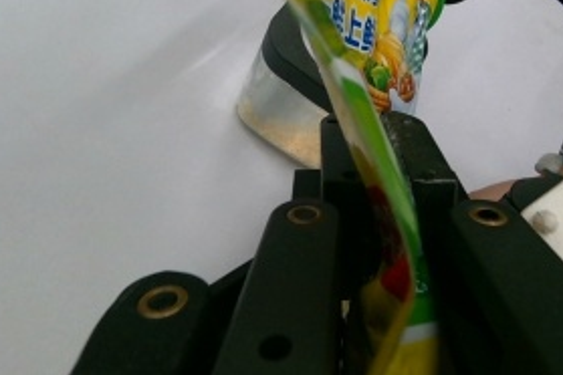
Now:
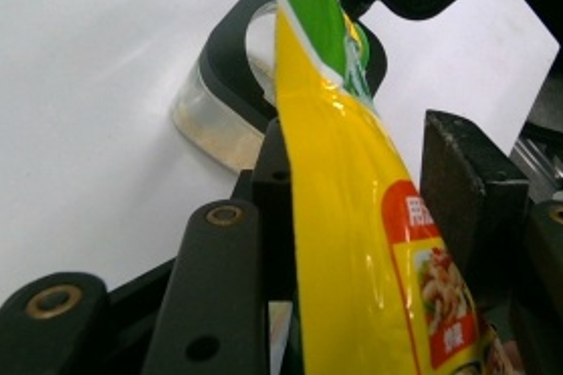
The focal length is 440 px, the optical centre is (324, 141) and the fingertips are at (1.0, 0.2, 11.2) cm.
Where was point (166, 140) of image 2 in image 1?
[232, 132]
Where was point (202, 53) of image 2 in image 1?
[265, 40]
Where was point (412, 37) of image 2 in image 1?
[452, 40]
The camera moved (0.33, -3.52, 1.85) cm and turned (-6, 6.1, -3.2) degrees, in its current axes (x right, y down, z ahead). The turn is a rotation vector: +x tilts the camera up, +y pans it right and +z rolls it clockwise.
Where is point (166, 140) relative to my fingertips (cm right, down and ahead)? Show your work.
Same point in image 1: (232, 132)
Lens distortion: small
With the camera's turn undone = (232, 132) rotated by (6, -6.1, 3.2) degrees = (183, 78)
Shift in y = 78 - 140 = -62 px
Pixels from centre = 78 - 141 = -63 px
Depth = (focal length * move down - pixels from centre * move ahead) / shift = (440 * (-3.52) - (-63) * 1.85) / (-62) = (-1548.8 - (-116.55)) / (-62) = -1432.25 / (-62) = 23.1 cm
Right of the camera = (x - centre x) * depth / focal length = (166 - 324) * 23.1 / 440 = -8.3 cm
Down from the camera = (y - centre y) * depth / focal length = (140 - 141) * 23.1 / 440 = -0.1 cm
Offset = (right, down, depth) - fingertips = (-8.3, -0.1, 23.1) - (1.0, 0.2, 11.2) = (-9.3, -0.3, 11.9) cm
Would the fingertips close on that exact spot? no
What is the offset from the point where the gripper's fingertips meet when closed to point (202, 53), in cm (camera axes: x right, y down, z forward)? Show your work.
Same point in image 1: (265, 40)
Lens distortion: small
With the camera's turn undone = (265, 40) rotated by (6, -6.1, 3.2) degrees = (221, -17)
Shift in y = -17 - 53 = -70 px
Pixels from centre = -17 - 141 = -158 px
Depth = (focal length * move down - pixels from centre * move ahead) / shift = (440 * (-3.52) - (-158) * 1.85) / (-70) = (-1548.8 - (-292.3)) / (-70) = -1256.5 / (-70) = 17.9 cm
Right of the camera = (x - centre x) * depth / focal length = (202 - 324) * 17.9 / 440 = -5.0 cm
Down from the camera = (y - centre y) * depth / focal length = (53 - 141) * 17.9 / 440 = -3.6 cm
Offset = (right, down, depth) - fingertips = (-5.0, -3.6, 17.9) - (1.0, 0.2, 11.2) = (-6.0, -3.8, 6.7) cm
Would the fingertips close on that exact spot? no
